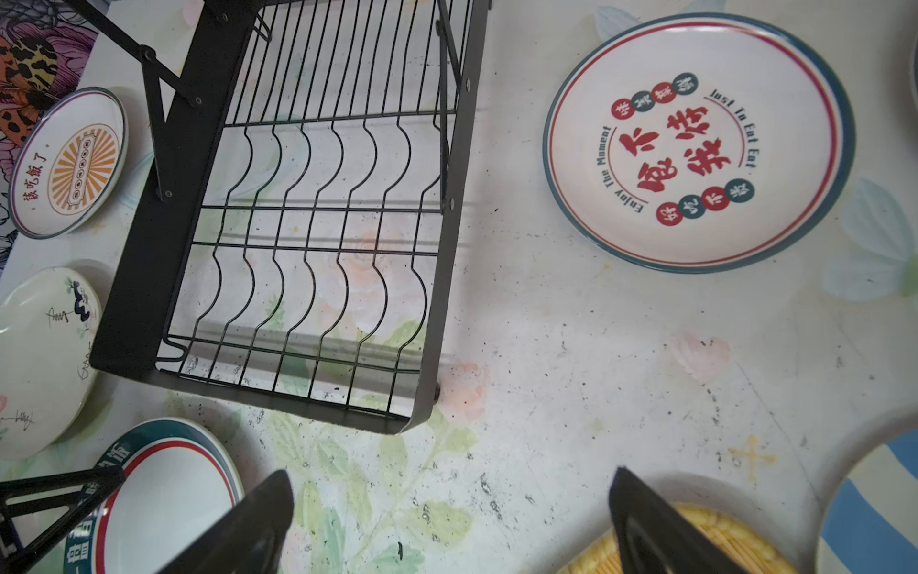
If the plate seen at column 699, row 142 were pushed to the right in the image, would it end up nearer the photo's centre?
A) no
B) yes
Answer: A) no
If only the left half of the picture were kept, would the part of the plate seen at column 699, row 142 be cropped out?
A) yes
B) no
Answer: A) yes
